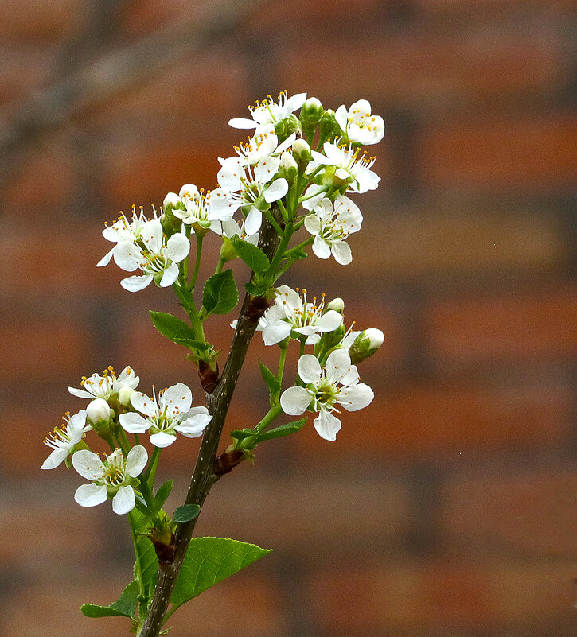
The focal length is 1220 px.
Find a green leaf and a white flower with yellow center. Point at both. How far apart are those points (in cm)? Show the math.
Green leaf: pixel (212, 565), depth ~ 26.4 cm
White flower with yellow center: pixel (326, 391), depth ~ 25.6 cm
Difference across the image ~ 4.5 cm
Depth difference = 26.4 - 25.6 = 0.8 cm
Distance = sqrt(difference across the image**2 + depth difference**2) = sqrt(4.5**2 + 0.8**2) = 4.6 cm
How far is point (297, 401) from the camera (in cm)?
24.7
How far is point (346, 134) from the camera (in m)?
0.267
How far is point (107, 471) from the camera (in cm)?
24.8
